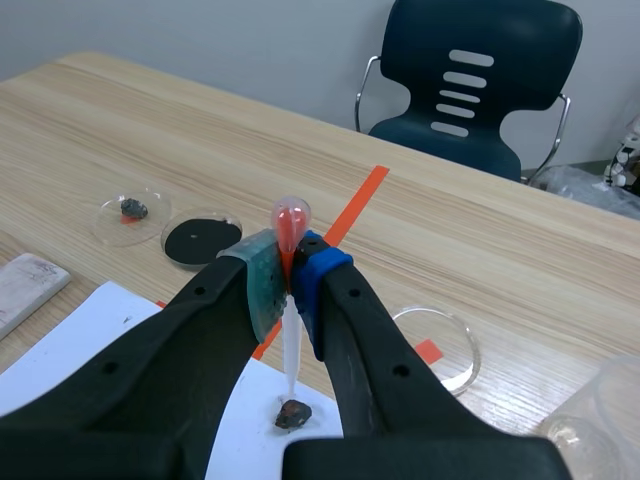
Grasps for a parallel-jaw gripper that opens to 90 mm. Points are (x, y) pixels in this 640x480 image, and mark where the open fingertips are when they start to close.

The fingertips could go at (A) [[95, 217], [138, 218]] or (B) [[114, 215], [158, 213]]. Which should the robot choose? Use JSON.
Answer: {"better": "B", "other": "finger_hits_object"}

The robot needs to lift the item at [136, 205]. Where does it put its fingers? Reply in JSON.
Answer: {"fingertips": [[124, 230], [142, 198]]}

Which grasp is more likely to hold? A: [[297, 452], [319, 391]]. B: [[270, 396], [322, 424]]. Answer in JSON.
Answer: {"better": "B", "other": "slips"}

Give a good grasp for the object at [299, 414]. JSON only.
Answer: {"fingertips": [[258, 400], [329, 435]]}

